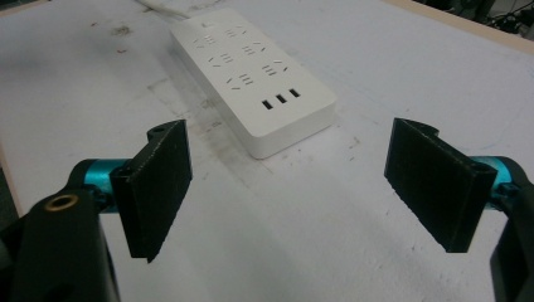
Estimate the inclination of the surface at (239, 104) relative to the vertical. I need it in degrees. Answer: 89°
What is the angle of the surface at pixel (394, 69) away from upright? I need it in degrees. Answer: 90°
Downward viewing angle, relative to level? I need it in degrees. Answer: 51°
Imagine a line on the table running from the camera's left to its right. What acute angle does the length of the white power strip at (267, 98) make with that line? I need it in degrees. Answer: 58°
